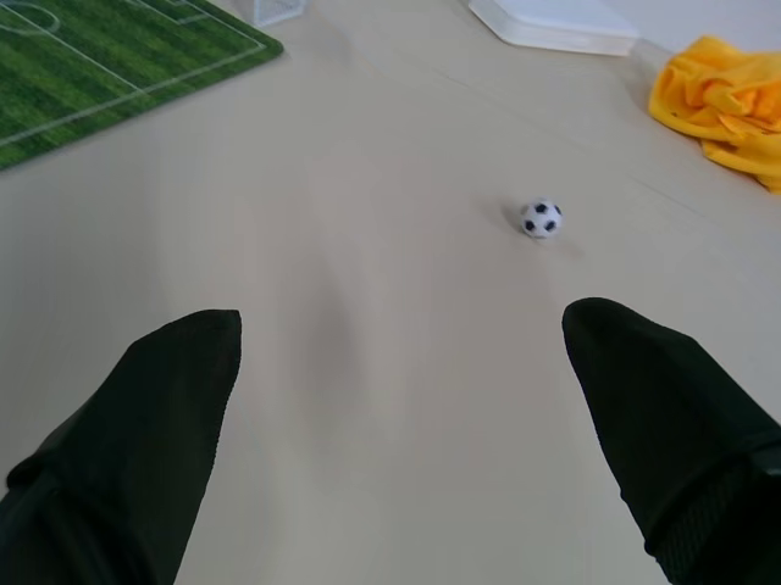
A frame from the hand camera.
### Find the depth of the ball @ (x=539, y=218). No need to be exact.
11in

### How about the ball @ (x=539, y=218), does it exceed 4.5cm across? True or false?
false

